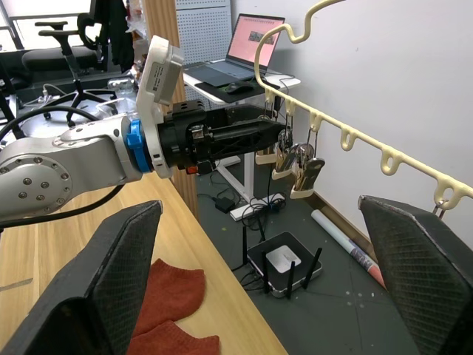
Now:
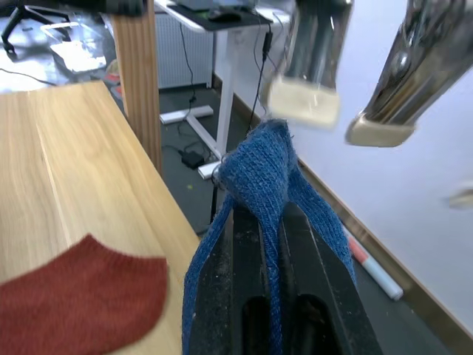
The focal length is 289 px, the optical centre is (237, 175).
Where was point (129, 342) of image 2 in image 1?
[186, 315]
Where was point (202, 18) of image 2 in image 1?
[222, 93]
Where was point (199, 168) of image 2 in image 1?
[231, 212]
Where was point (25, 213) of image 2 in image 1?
hidden
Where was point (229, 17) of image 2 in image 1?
[244, 88]
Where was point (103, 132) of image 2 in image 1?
[159, 195]
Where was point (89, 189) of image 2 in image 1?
hidden
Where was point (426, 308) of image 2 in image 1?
hidden
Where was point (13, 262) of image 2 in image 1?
hidden
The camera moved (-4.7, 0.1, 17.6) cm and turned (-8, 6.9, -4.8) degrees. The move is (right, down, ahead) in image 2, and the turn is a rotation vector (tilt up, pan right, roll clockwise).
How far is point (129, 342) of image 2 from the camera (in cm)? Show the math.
Match in image 1: (186, 315)
Lens distortion: small
Corrected for the turn = (186, 315) rotated by (8, -6.9, 4.8) degrees = (143, 265)
Shift in y = 265 - 342 = -77 px
Pixels from centre = 265 - 175 = 90 px
Depth = (focal length · move down - pixels from centre · move ahead) / shift = (289 · 0.1 - 90 · 17.6) / (-77) = (28.9 - 1584) / (-77) = -1555.1 / (-77) = 20.2 cm
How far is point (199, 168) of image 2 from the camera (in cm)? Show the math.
Match in image 1: (231, 212)
Lens distortion: small
Corrected for the turn = (231, 212) rotated by (8, -6.9, 4.8) degrees = (195, 170)
Shift in x = 195 - 199 = -4 px, too small to triangulate
Estimated depth ≈ 124.4 cm
